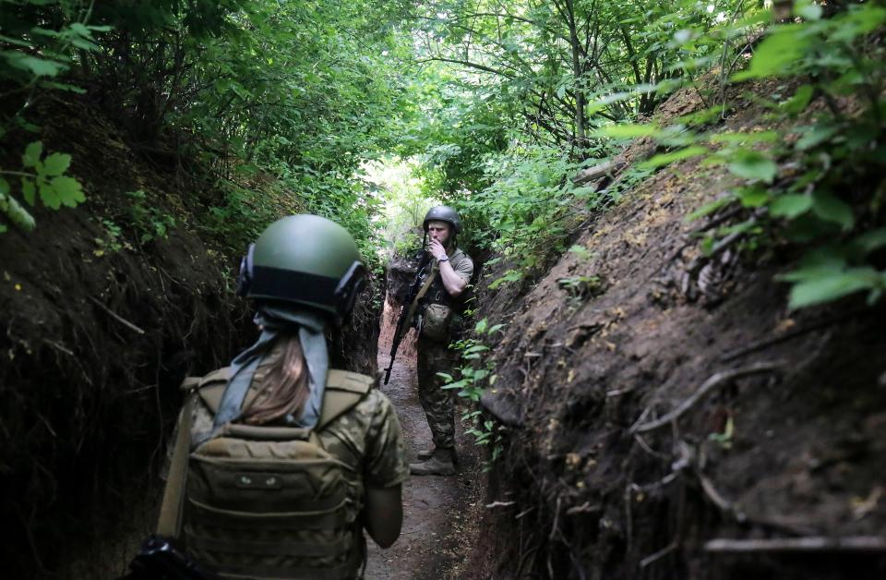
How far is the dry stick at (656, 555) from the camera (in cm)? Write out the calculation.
Endpoints: (639, 566), (678, 544)
Real size ≈ 11.6 cm
Size in pixels = √((678 - 639)² + (566 - 544)²) = 45 px
Focal length ≈ 560 px
Depth = focal length · real size / size in pixels = 560 · 11.6 / 45 = 144.4 cm
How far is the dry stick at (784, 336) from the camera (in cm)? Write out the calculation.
Endpoints: (720, 360), (845, 315)
Real size ≈ 36.3 cm
Size in pixels = √((845 - 720)² + (360 - 315)²) = 133 px
Depth = focal length · real size / size in pixels = 560 · 36.3 / 133 = 152.8 cm
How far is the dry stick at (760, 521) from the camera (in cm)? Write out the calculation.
Endpoints: (696, 472), (816, 534)
Real size ≈ 28.9 cm
Size in pixels = √((816 - 696)² + (534 - 472)²) = 135 px
Depth = focal length · real size / size in pixels = 560 · 28.9 / 135 = 119.9 cm
